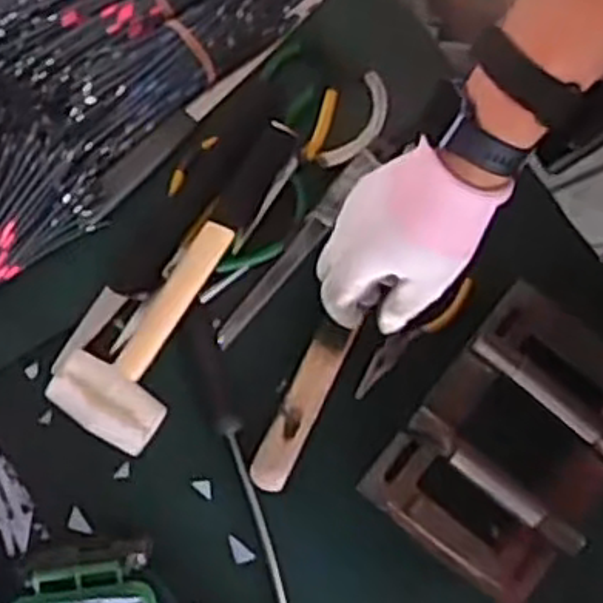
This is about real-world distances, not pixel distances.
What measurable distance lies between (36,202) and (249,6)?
0.748 feet

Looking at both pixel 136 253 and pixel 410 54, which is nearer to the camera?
pixel 136 253

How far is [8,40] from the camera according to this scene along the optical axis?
69.7 cm

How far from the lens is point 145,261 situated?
701mm

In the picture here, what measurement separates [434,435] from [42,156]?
34.3 centimetres

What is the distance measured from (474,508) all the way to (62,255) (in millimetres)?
349

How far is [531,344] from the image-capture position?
2.303 feet

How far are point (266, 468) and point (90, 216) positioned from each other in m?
0.224

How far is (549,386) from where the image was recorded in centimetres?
67.8

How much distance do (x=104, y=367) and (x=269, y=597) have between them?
19.9 cm

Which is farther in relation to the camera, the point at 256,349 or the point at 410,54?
the point at 410,54

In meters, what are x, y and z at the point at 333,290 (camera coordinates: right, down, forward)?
(0.021, -0.007, 0.604)

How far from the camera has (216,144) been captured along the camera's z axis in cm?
71.5

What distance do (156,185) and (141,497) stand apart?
23.0cm

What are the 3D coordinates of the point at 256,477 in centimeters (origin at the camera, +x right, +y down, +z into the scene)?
(-3.2, 12.4, 67.3)

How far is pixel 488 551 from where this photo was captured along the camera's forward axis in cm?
67.5

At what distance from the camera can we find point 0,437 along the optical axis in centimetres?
67.9

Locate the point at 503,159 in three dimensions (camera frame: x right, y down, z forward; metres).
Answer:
(0.114, -0.081, 0.532)

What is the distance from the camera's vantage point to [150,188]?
2.304ft

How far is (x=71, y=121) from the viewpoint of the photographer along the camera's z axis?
69.4cm
